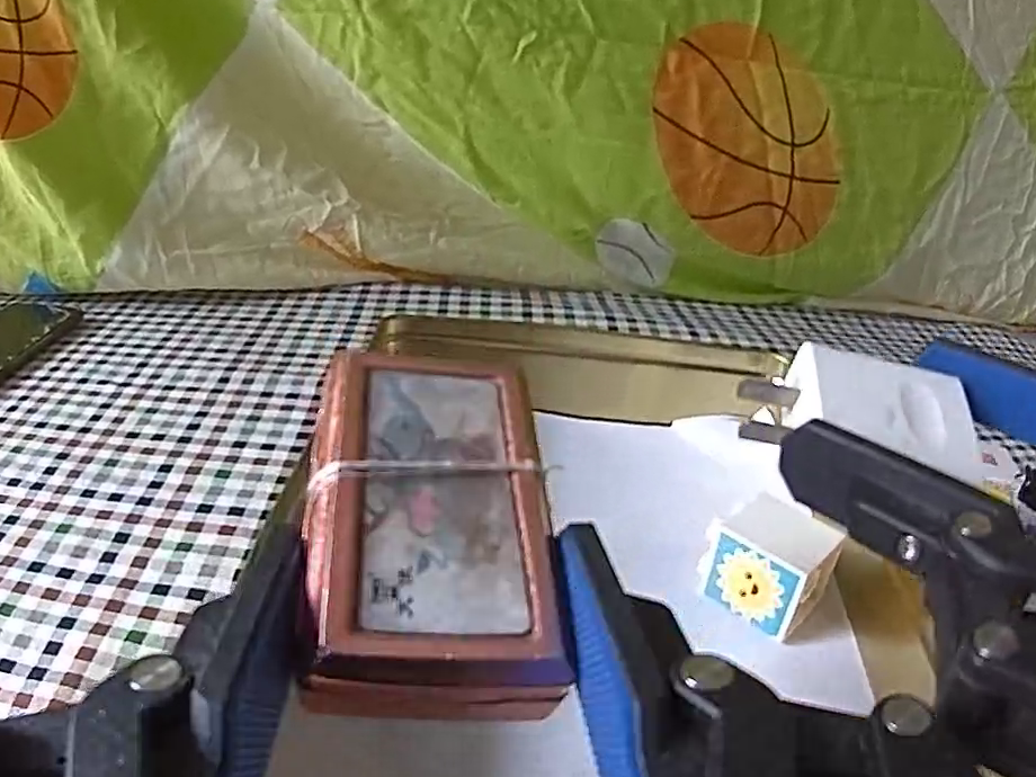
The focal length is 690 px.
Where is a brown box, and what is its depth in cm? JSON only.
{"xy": [428, 565], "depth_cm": 10.5}
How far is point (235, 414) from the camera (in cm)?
33.0
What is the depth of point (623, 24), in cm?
37.0
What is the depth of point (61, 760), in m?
0.066
